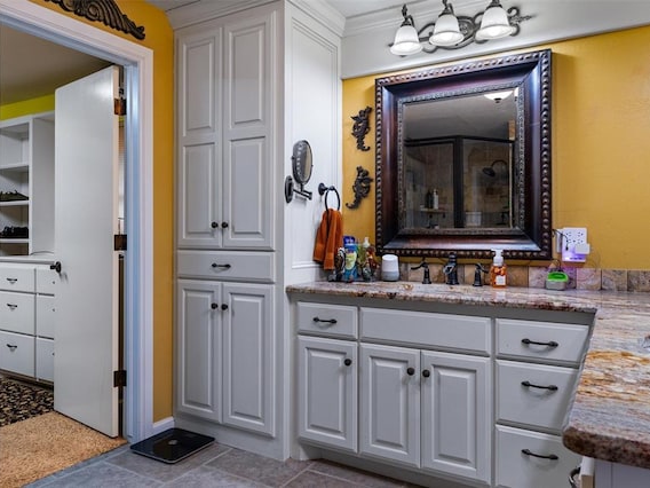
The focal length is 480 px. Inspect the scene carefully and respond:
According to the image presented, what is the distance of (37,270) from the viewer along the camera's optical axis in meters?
3.58

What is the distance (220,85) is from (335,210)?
927 mm

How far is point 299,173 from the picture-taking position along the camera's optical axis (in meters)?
2.47

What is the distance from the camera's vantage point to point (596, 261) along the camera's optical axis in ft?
7.47

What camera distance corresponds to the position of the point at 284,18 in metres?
2.37

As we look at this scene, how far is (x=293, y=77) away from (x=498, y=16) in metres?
1.00

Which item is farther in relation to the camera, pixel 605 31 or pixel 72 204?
pixel 72 204

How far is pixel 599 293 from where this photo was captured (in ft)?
7.00

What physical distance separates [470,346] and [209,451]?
1.44 metres

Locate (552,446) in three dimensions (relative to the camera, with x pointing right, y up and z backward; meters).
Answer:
(0.85, -0.76, -1.83)

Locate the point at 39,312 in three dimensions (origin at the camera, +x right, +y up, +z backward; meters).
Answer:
(-2.15, -0.51, -3.57)

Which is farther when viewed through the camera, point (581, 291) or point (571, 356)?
point (581, 291)

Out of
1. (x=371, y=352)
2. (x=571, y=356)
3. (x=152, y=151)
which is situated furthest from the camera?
(x=152, y=151)

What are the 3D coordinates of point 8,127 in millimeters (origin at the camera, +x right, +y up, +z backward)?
(-2760, 1013, -4122)

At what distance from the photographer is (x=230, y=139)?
99.5 inches

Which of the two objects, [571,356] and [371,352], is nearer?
[571,356]

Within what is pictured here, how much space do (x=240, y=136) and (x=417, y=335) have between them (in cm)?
133

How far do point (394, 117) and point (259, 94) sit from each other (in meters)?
0.77

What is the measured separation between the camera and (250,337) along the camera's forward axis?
2.46 meters

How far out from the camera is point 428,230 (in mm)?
2628

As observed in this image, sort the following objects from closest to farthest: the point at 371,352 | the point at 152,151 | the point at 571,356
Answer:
1. the point at 571,356
2. the point at 371,352
3. the point at 152,151

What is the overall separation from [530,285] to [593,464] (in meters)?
1.86

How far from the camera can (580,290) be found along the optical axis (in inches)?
88.6
